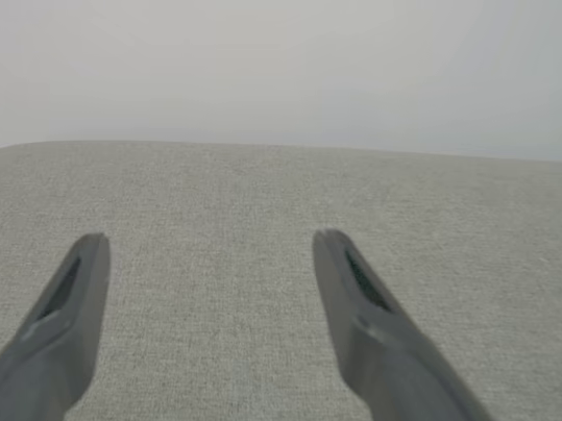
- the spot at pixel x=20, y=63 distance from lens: 59 centimeters
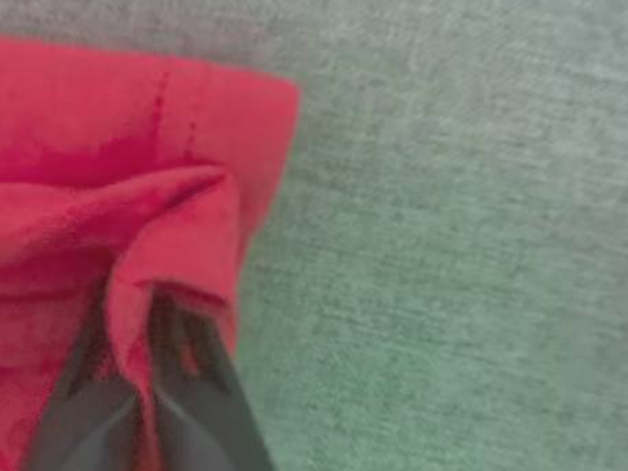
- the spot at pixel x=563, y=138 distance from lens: 11 centimeters
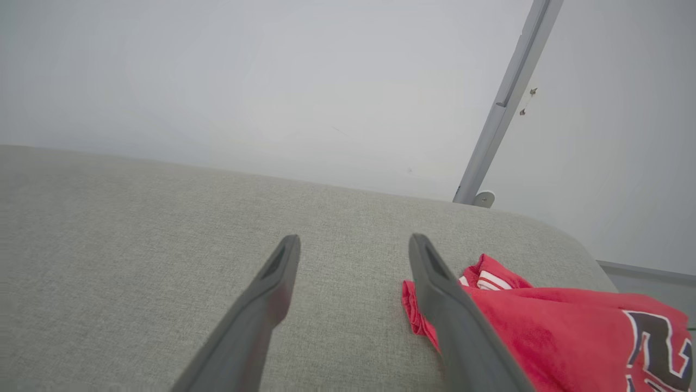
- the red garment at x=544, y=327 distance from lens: 18 centimeters
